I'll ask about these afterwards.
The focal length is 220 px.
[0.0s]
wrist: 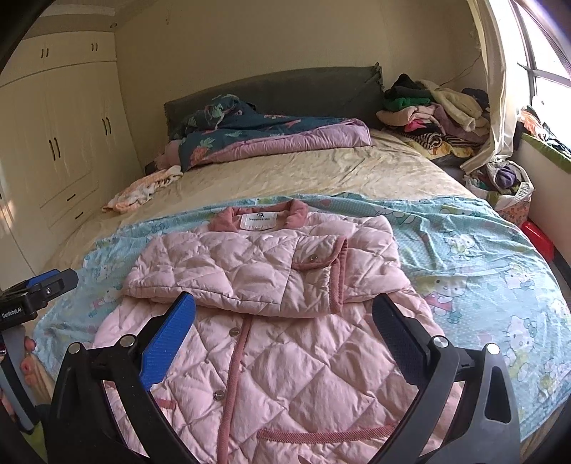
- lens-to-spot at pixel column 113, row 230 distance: 74.3cm
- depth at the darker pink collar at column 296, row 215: 48.8cm
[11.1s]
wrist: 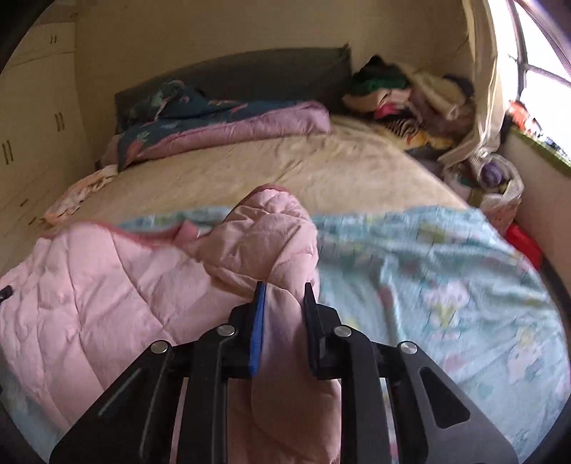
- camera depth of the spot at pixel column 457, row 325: 19.3cm
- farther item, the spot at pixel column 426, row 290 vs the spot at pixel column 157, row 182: the spot at pixel column 157, row 182
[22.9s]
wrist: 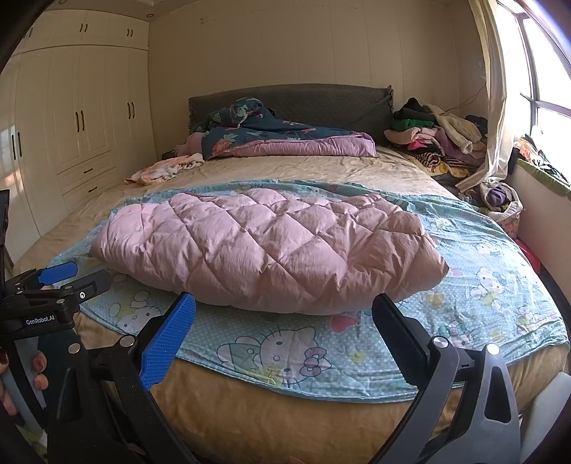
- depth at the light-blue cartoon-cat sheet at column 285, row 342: 25.7cm
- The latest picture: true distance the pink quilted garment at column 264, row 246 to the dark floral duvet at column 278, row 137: 123.9cm
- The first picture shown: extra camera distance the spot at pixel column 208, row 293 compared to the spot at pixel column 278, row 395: 10.3cm
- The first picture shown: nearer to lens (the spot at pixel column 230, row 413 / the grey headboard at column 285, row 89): the spot at pixel column 230, row 413
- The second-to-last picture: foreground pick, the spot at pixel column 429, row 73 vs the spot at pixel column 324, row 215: the spot at pixel column 324, row 215
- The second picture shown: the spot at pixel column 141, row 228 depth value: 39.8cm
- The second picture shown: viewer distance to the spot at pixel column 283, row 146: 79.9cm
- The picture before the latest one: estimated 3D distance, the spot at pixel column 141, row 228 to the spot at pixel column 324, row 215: 38.2cm
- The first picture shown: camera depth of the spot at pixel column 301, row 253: 34.4cm
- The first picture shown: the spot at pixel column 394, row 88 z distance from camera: 126.5cm
